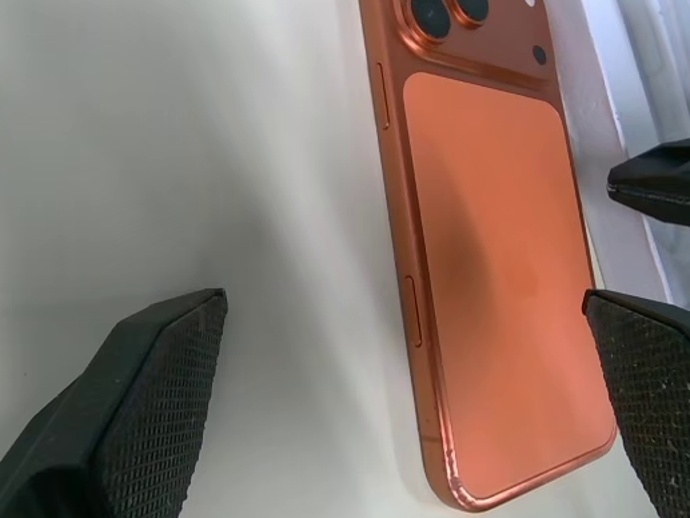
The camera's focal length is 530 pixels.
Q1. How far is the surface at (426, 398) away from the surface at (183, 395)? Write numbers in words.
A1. six centimetres

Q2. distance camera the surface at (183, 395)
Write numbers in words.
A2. eight centimetres

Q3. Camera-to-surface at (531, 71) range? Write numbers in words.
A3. sixteen centimetres

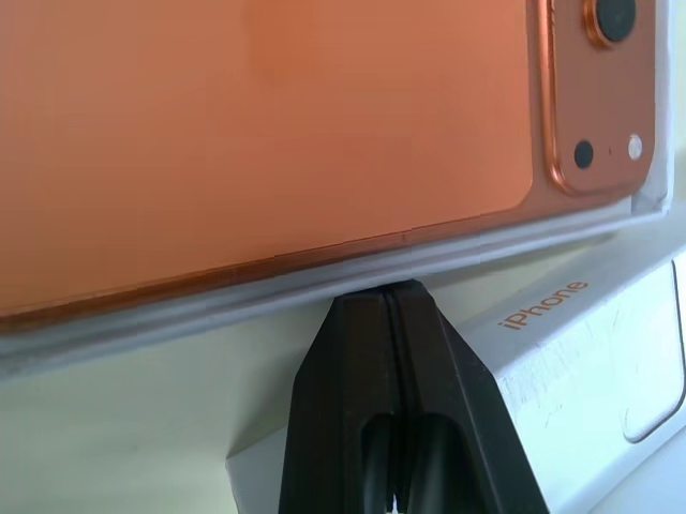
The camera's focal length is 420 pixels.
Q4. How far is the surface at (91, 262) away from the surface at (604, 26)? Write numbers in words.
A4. twelve centimetres

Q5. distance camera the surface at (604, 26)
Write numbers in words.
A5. ten centimetres

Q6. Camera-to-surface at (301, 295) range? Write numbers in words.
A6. eight centimetres

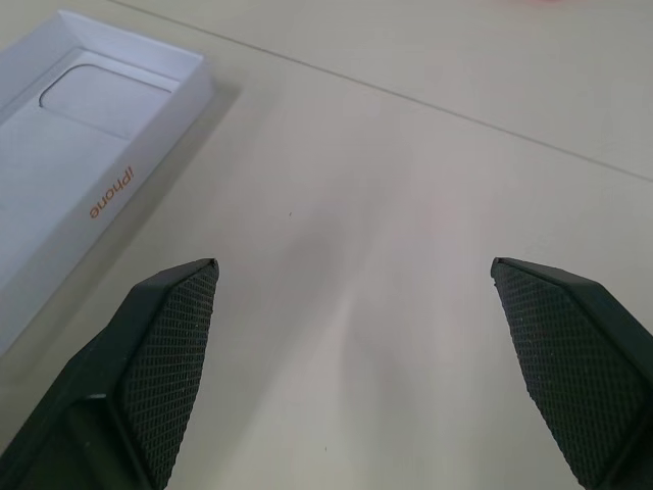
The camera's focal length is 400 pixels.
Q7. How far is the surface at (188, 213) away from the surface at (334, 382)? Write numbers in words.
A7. eleven centimetres

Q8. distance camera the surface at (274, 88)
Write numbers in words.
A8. twenty-six centimetres

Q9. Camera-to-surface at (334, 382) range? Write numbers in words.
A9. sixteen centimetres

